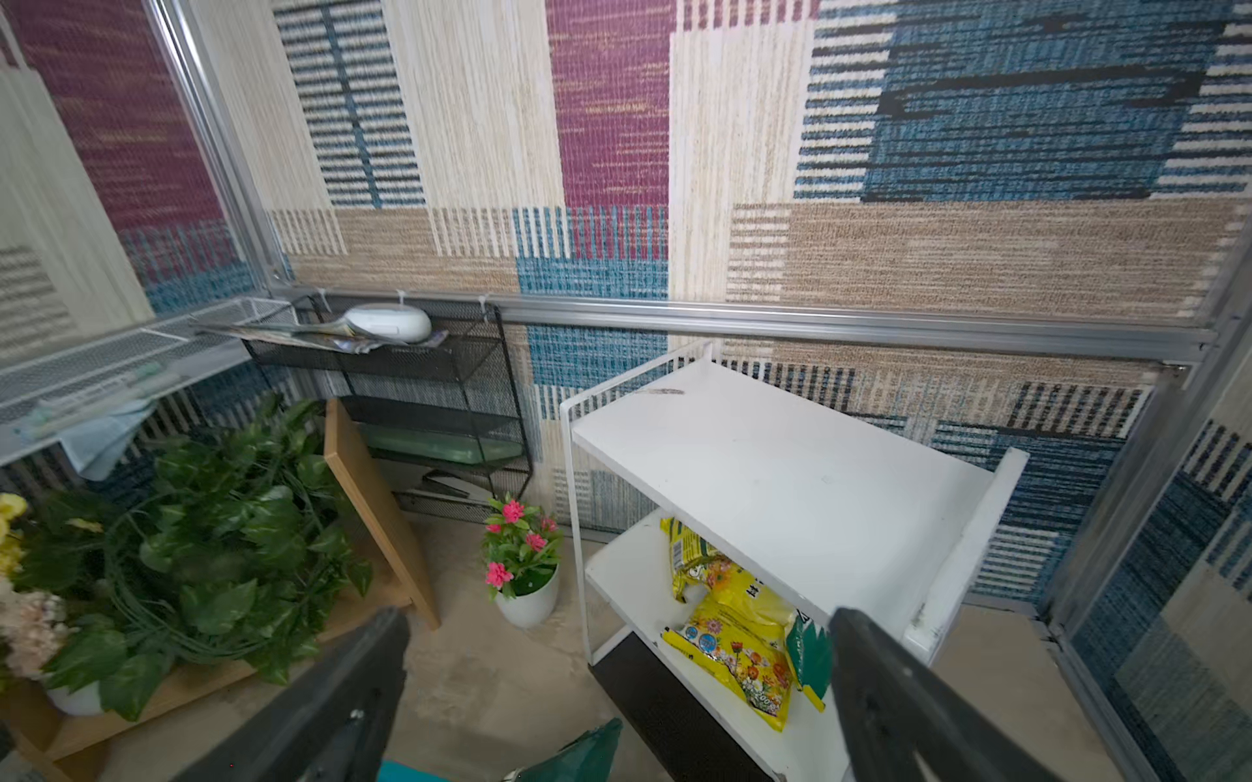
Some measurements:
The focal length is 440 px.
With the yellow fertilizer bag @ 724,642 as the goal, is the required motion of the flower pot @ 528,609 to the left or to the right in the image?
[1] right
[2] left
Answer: 1
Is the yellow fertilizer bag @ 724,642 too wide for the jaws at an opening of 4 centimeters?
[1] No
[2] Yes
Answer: 2
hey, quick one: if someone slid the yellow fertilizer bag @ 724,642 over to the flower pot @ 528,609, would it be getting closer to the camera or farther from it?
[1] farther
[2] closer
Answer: 1
